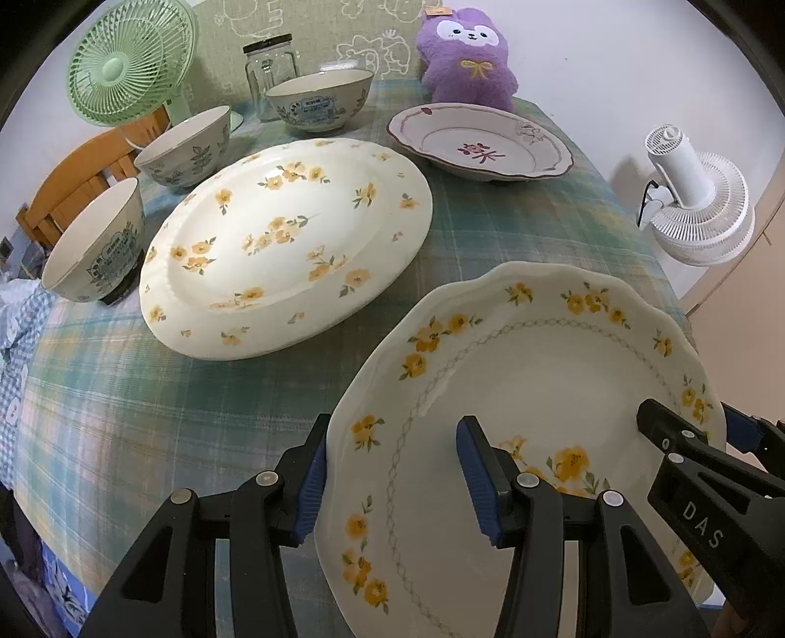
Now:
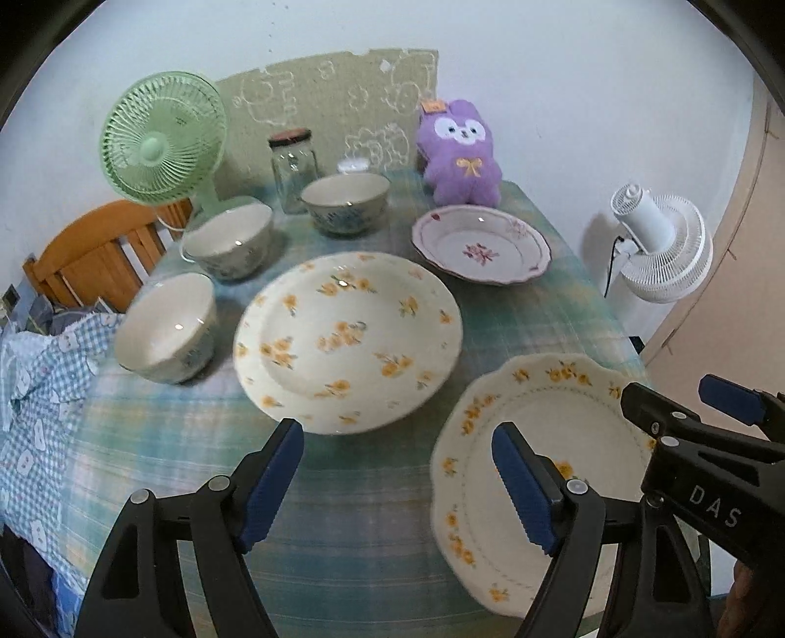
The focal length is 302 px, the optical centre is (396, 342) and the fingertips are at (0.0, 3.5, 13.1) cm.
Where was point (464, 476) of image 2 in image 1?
[399, 451]
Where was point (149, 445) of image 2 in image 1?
[72, 375]
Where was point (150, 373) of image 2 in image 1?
[60, 289]
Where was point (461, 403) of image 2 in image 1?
[409, 322]
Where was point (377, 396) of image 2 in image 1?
[285, 306]
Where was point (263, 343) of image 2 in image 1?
[177, 245]
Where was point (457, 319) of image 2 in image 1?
[425, 205]
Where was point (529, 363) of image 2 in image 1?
[534, 277]
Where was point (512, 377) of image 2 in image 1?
[504, 293]
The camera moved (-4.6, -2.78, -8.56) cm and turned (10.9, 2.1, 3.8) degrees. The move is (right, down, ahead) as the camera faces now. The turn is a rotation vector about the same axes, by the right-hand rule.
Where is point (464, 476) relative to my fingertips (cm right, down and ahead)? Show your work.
In image 1: (399, 451)
Lens distortion: too large to triangulate
Depth by eye: about 18.8 cm
Right of the camera: about 4.7 cm
Down from the camera: about 9.1 cm
From the fingertips = (right, down, depth) - fingertips = (4.7, 9.1, 18.8) - (0.0, 3.5, 13.1) = (4.7, 5.6, 5.7) cm
Between the fingers? no
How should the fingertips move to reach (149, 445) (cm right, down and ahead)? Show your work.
In image 1: (72, 375)
Lens distortion: too large to triangulate
Depth by eye: about 21.3 cm
Right of the camera: about -24.6 cm
Down from the camera: about 10.3 cm
From the fingertips = (right, down, depth) - fingertips = (-24.6, 10.3, 21.3) - (0.0, 3.5, 13.1) = (-24.6, 6.8, 8.2) cm
Between the fingers? no
